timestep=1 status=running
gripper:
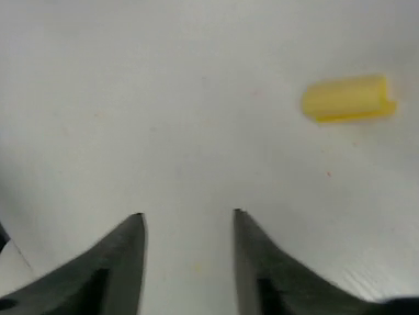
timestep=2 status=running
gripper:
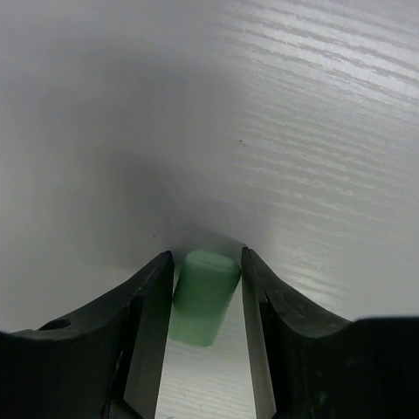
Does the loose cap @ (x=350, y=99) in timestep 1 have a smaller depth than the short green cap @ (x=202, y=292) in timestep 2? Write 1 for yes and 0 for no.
0

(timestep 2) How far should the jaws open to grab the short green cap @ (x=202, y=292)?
0.9 inches

